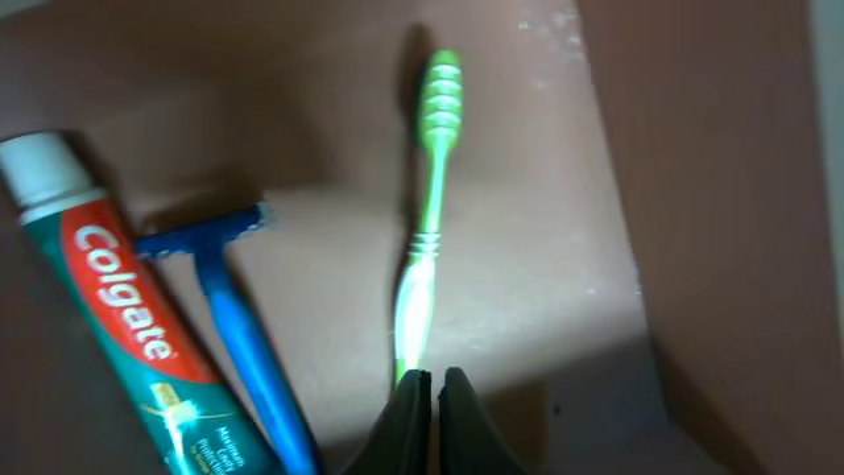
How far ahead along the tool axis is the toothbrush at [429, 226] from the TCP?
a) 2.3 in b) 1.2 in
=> a) 2.3 in
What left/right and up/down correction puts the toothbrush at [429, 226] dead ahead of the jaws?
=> 0.1 in right, then 0.5 in up
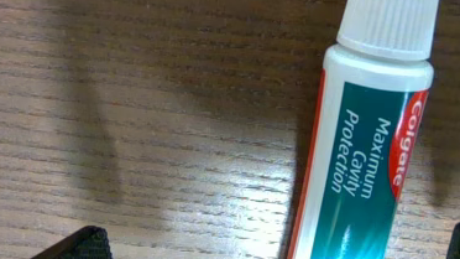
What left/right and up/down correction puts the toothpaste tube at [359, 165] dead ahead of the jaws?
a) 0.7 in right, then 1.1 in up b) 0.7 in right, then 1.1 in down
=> a) 0.7 in right, then 1.1 in up
